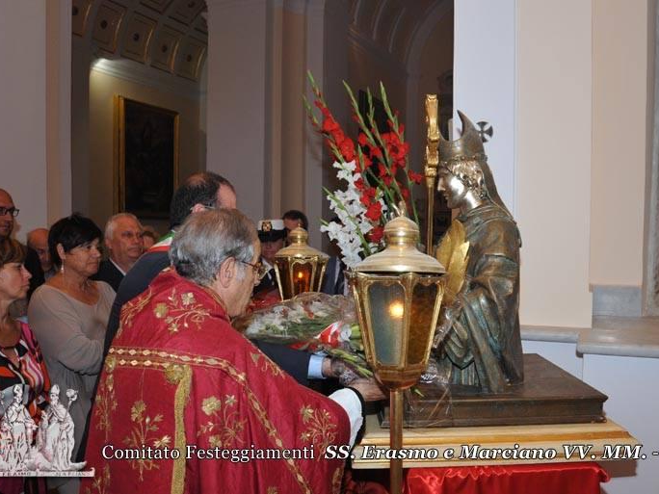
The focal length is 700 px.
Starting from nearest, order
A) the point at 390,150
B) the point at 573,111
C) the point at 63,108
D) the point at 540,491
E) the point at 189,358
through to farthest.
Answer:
the point at 189,358, the point at 540,491, the point at 390,150, the point at 573,111, the point at 63,108

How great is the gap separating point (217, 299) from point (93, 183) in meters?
10.7

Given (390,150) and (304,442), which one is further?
(390,150)

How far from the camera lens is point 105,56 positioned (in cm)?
1195

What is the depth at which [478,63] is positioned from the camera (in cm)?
386

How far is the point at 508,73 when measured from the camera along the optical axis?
12.5ft

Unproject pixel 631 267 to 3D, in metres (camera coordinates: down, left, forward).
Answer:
(0.13, -1.98, 4.59)

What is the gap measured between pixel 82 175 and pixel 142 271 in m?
8.94

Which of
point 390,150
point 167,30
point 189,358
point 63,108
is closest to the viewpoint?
point 189,358

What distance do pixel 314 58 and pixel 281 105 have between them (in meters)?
0.87

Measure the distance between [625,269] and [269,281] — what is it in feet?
7.71

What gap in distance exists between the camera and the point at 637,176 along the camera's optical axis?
4.59 m

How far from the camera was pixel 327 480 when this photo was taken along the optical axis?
2145 mm

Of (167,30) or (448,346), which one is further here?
(167,30)

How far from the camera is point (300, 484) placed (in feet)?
6.77

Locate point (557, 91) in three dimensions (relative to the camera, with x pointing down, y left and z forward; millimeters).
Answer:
(-836, -1228, 3768)

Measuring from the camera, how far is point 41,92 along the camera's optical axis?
256 inches

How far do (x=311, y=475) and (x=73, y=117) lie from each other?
1021cm

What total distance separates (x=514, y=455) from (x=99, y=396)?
1326 millimetres

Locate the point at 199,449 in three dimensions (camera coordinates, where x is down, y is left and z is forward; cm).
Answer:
(56, 36, 195)

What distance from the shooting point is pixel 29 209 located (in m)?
6.40

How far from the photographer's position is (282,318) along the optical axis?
8.33ft

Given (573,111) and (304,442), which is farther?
(573,111)
